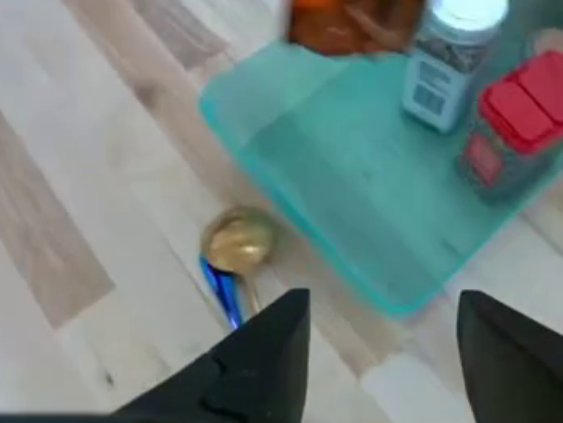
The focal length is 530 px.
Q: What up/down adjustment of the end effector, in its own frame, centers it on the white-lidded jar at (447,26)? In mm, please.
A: 55 millimetres up
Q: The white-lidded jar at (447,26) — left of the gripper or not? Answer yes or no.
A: No
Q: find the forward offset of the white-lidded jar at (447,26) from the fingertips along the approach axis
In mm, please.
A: 213 millimetres
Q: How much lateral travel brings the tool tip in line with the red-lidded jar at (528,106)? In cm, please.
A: 9.6 centimetres to the right
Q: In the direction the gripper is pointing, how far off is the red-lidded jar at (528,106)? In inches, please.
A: 8.1 inches
